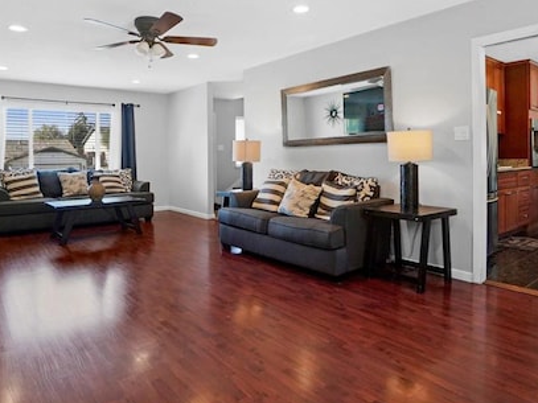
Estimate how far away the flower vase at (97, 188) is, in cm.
532.8
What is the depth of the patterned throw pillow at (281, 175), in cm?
502.7
